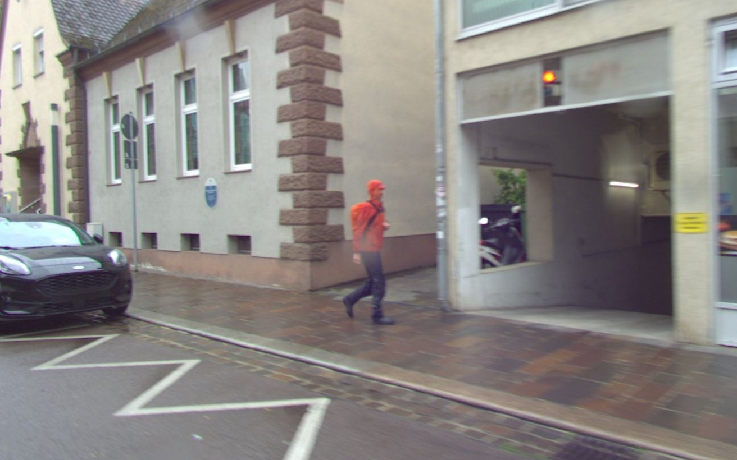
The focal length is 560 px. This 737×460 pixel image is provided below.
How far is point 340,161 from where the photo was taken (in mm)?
10320

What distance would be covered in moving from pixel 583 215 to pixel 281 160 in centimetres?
568

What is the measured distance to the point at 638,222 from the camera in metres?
12.1

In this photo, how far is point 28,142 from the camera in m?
19.9

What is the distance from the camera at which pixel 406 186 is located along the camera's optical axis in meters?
11.7

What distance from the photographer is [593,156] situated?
10.4 m

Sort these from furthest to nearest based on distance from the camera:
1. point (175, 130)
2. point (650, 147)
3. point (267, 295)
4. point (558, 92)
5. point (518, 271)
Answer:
point (175, 130) → point (650, 147) → point (267, 295) → point (518, 271) → point (558, 92)

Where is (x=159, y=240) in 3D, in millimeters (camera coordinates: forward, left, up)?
(13930, 4957, -227)

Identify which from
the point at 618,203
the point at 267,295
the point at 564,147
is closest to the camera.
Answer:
the point at 564,147

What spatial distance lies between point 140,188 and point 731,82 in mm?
13181

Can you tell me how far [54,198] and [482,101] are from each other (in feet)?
49.1

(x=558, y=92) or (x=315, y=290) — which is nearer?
(x=558, y=92)

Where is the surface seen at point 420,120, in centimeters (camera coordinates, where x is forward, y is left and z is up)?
(1200, -114, 231)

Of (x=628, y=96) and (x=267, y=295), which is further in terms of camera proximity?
(x=267, y=295)

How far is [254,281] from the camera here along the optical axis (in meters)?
11.1

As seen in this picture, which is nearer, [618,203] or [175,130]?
[618,203]

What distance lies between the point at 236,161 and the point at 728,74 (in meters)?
9.22

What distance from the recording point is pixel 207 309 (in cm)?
1237

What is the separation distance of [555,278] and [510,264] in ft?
3.69

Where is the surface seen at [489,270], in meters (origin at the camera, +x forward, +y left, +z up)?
(8.04, -1.77, -0.57)

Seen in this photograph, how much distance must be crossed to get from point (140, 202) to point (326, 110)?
6.78 meters

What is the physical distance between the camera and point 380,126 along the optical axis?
438 inches

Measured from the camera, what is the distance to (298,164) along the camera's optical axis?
9998 mm
